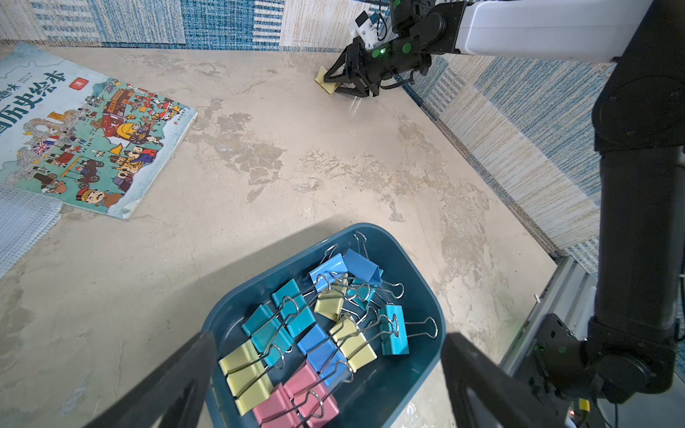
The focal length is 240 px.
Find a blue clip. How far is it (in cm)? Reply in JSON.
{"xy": [298, 324], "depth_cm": 26.6}
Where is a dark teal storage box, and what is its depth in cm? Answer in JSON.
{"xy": [372, 400], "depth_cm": 24.6}
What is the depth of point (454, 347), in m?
0.091
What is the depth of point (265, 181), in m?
0.364
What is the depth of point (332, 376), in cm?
24.7
